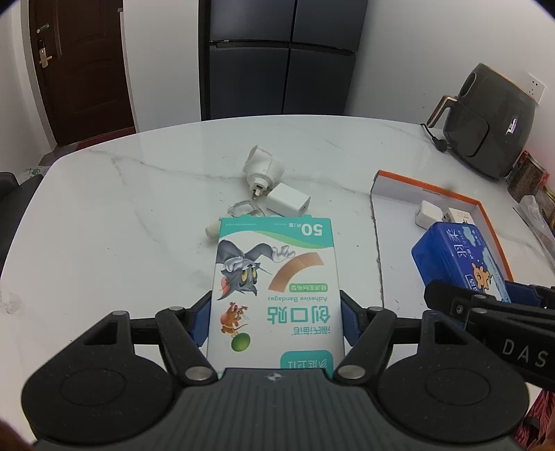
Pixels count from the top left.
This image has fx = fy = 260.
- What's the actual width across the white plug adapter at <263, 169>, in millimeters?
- About 56 millimeters
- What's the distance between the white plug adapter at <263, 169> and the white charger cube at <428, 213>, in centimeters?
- About 26.8 centimeters
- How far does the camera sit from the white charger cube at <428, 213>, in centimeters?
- About 36.2 centimeters
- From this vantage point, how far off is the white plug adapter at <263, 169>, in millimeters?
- About 365 millimeters
